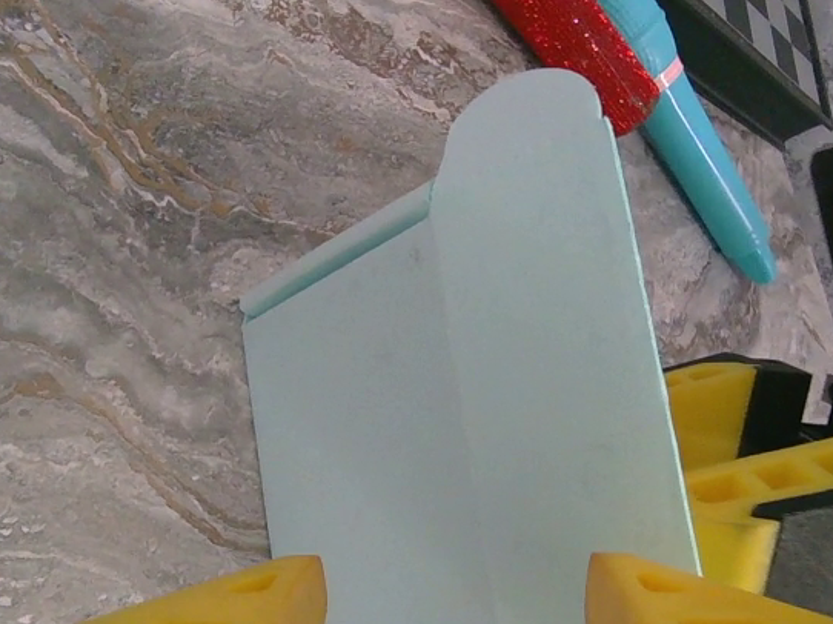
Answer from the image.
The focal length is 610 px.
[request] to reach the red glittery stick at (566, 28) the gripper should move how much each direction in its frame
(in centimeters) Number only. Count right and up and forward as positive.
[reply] (5.7, 9.5, 28.3)
